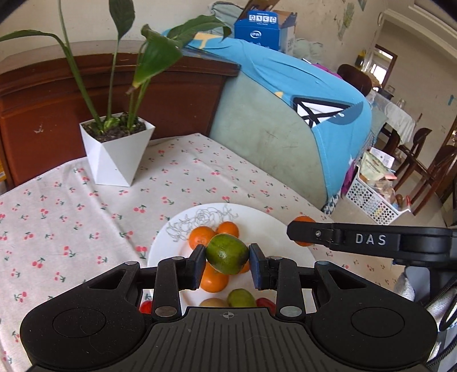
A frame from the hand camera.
If someone dragged the cardboard box at pixel column 259, row 25 to the leafy plant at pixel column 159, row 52, would that drag bring the object closer to the camera or farther from it?
closer
For reaching the green fruit at pixel column 227, row 253, does the leafy plant go up or down in the picture?
down
Using the leafy plant as the anchor, say whether the white plate at pixel column 259, row 227 is right or left of it in the image.
right
